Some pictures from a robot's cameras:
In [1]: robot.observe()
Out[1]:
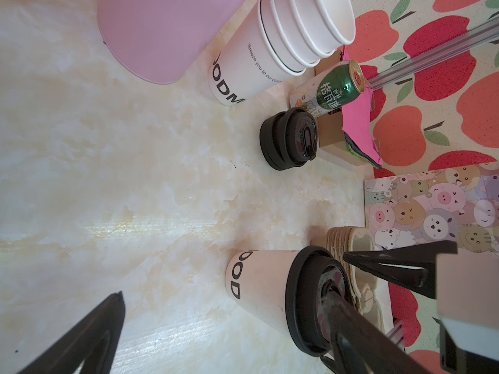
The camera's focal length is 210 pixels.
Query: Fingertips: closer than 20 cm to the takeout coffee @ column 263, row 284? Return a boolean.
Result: true
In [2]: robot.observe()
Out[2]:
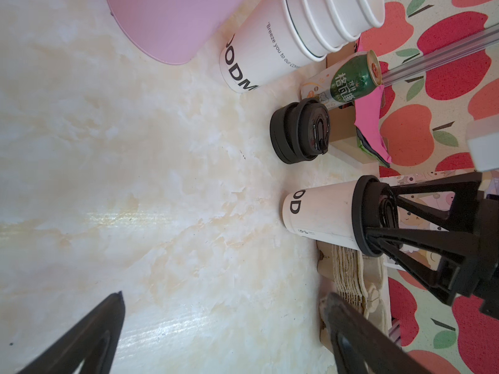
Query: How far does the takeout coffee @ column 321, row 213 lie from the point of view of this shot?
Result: I'd say 26.5 cm.
